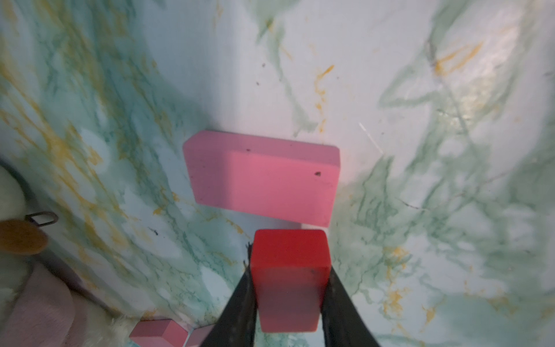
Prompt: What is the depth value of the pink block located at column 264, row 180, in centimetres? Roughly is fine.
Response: 8 centimetres

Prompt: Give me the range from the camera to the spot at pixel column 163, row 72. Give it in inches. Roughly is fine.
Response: 3 inches

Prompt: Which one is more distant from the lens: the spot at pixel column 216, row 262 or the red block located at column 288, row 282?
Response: the spot at pixel column 216, row 262

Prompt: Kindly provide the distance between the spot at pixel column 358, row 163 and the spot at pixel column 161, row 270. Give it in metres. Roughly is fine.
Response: 0.17 metres

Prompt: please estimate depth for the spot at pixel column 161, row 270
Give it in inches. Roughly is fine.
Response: 6 inches

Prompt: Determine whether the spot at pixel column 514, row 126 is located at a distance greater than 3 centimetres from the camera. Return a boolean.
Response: true

